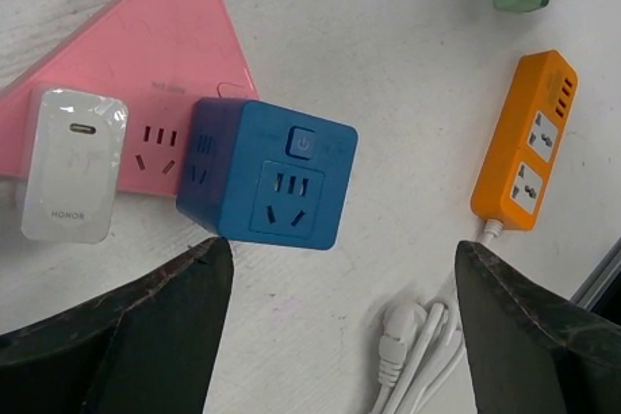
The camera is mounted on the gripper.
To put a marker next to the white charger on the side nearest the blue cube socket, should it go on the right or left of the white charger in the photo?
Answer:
Right.
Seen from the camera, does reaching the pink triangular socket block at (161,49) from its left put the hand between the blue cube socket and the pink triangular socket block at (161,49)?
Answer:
No.
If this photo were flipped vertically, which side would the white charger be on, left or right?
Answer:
Left.
